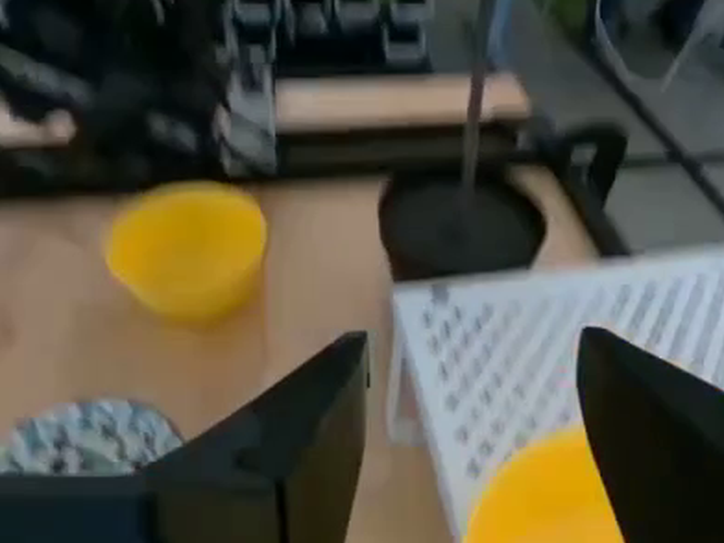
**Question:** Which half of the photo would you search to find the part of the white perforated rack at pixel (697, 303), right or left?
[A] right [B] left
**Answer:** [A]

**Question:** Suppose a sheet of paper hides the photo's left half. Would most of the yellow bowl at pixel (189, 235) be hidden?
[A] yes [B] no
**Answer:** [A]

